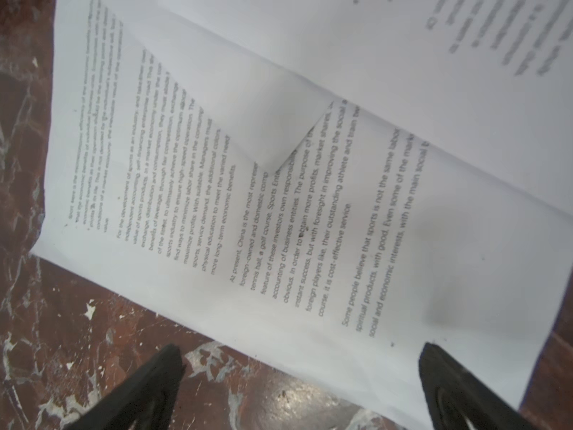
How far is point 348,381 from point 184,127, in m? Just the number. 0.154
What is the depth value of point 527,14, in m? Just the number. 0.088
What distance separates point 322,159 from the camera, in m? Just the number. 0.117
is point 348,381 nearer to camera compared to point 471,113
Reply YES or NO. NO
